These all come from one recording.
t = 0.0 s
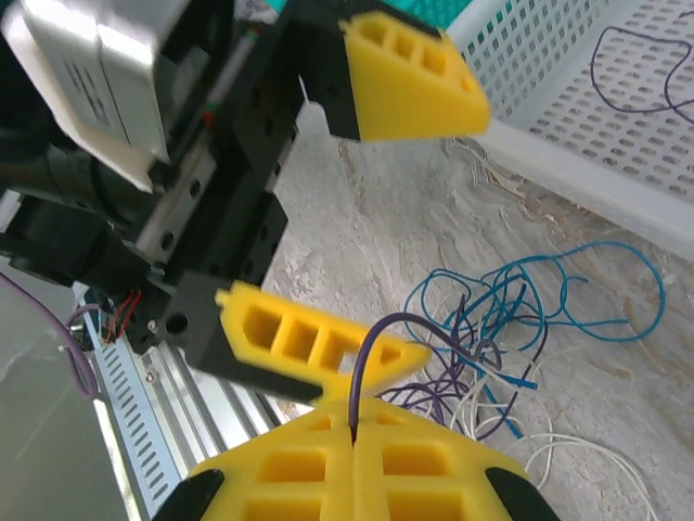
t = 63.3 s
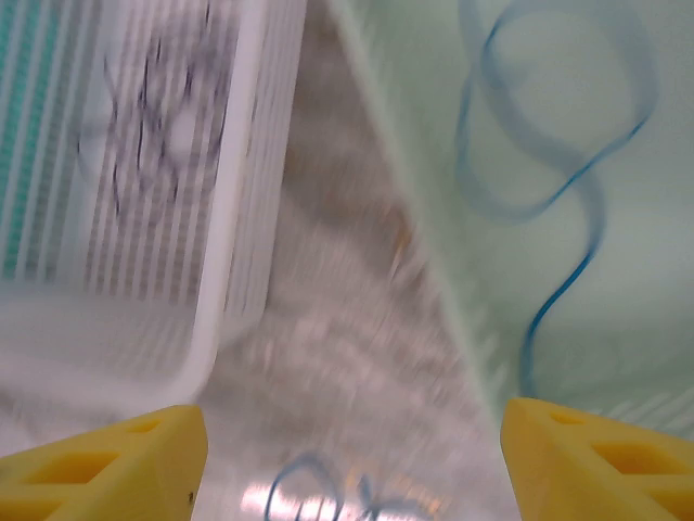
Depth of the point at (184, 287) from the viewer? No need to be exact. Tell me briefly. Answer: Depth: 12 in.
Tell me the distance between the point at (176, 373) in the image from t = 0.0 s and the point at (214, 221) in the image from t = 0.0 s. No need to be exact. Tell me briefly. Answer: Somewhere around 12 in.
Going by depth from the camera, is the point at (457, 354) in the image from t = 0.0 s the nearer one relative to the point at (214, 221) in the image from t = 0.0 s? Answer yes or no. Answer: No.
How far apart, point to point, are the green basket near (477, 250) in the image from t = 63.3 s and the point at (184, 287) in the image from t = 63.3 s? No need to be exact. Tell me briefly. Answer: Approximately 8 in.
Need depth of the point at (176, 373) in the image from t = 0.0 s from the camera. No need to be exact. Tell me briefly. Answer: Roughly 16 in from the viewpoint.
